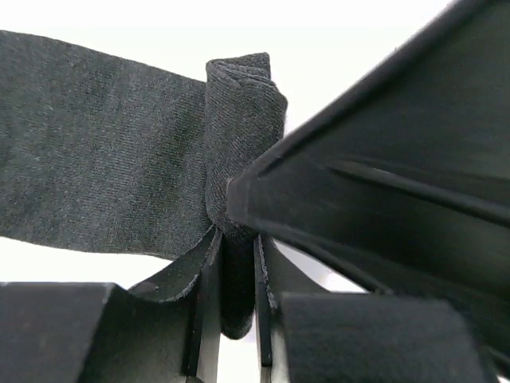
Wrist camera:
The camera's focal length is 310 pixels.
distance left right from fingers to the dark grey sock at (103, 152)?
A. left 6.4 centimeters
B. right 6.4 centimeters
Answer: A
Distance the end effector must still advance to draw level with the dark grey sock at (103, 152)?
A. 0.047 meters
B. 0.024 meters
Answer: B
